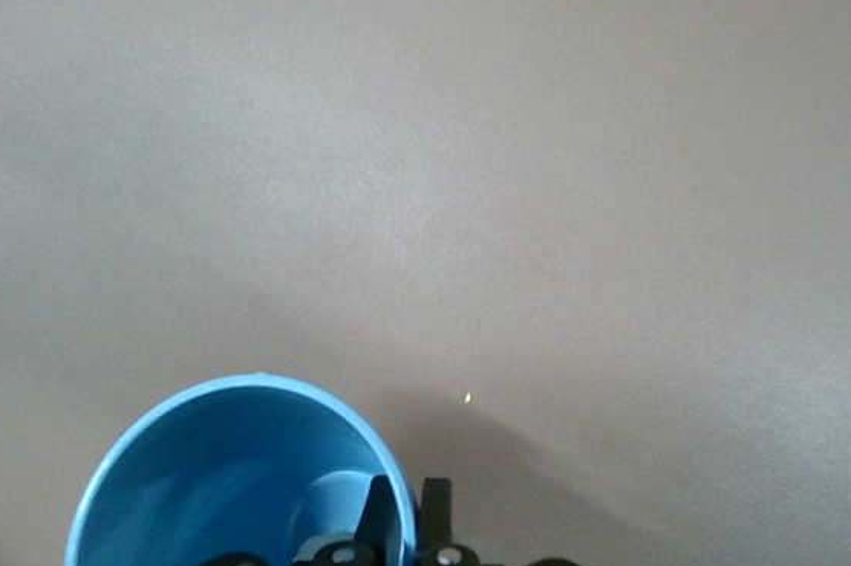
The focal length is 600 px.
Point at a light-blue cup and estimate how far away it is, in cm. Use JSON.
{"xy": [215, 507], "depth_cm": 17.2}
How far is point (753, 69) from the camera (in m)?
0.217
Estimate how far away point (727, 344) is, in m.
0.221
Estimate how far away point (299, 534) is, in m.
0.206
